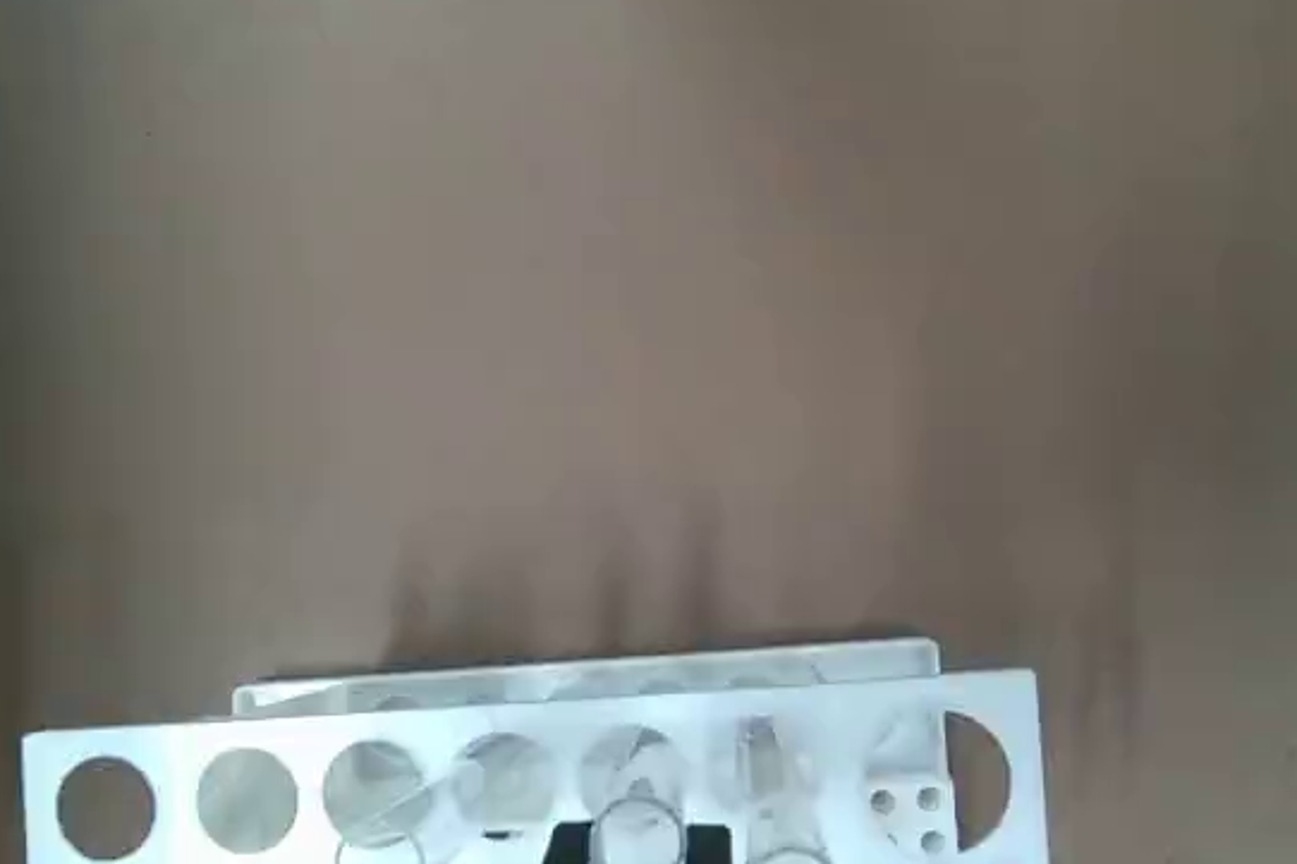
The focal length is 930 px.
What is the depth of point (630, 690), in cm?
26.8
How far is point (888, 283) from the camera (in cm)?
29.2
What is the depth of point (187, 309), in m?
0.297
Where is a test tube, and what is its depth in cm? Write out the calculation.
Pixel: (640, 822)
Opposite edges: (594, 808), (680, 808)
Size in the image = 680 − 594 = 86 px
Actual size ≈ 1.6 cm
Distance from the camera = focal length × actual size ÷ size in the image = 930 × 1.6 ÷ 86 = 17.3 cm
